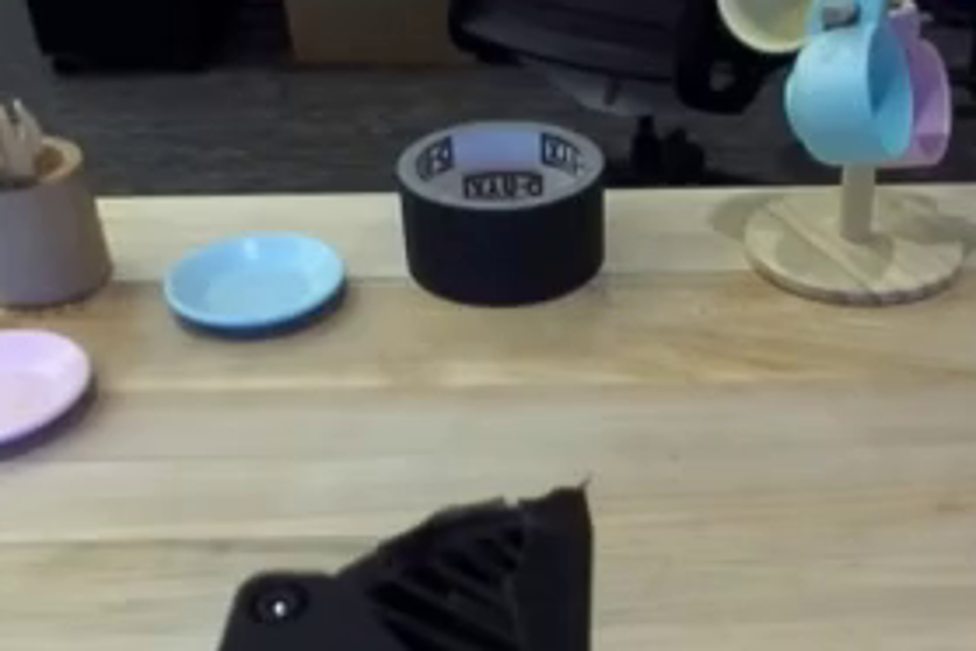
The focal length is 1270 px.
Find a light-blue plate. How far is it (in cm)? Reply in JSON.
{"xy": [257, 285], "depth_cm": 57.9}
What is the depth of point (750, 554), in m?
0.434
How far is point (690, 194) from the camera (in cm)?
65.6
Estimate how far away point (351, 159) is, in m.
2.762
